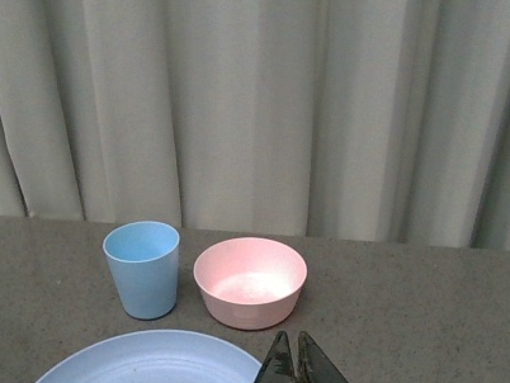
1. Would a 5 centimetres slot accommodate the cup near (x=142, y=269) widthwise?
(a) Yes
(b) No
(b) No
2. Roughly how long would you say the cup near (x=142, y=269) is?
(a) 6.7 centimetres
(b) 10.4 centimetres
(b) 10.4 centimetres
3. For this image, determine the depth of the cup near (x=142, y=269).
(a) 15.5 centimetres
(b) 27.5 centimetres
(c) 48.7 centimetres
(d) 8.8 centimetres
(c) 48.7 centimetres
